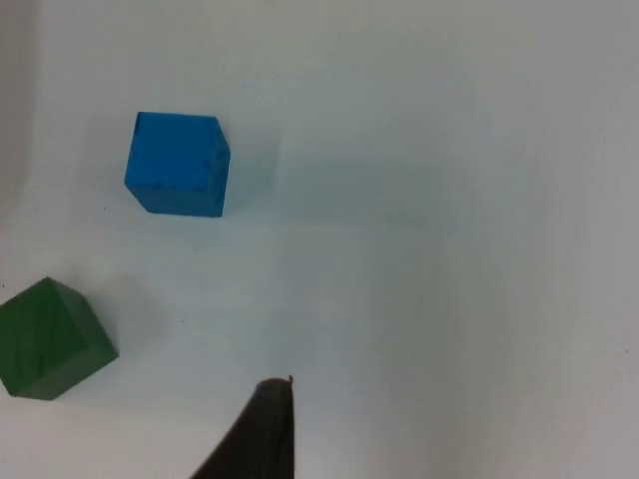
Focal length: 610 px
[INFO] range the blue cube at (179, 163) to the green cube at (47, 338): 13 centimetres
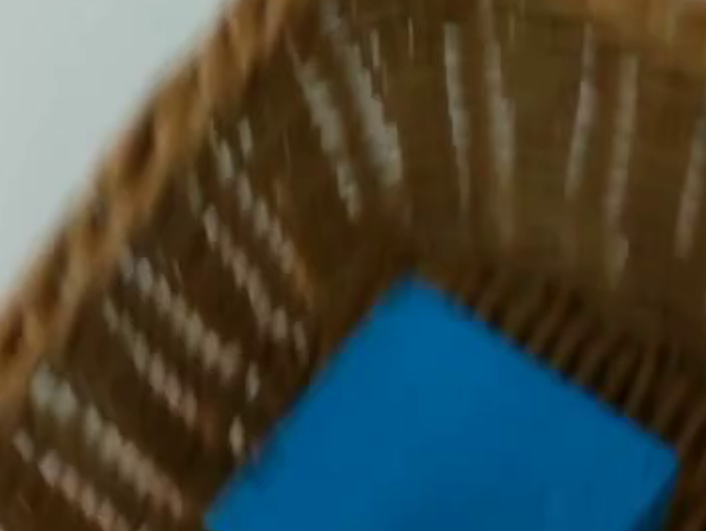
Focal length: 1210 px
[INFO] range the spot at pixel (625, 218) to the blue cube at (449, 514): 8 centimetres
